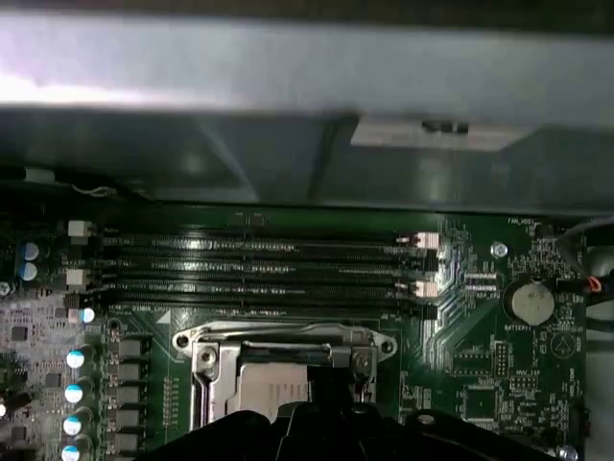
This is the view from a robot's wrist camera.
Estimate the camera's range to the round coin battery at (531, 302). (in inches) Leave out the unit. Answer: 6.8
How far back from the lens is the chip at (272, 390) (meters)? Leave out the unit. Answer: 0.166
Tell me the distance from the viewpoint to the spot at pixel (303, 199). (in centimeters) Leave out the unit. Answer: 15.3
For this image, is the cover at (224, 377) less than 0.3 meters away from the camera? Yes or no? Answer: yes
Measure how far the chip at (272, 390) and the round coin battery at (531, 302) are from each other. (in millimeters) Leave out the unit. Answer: 124
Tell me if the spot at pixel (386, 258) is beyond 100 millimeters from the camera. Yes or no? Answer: yes
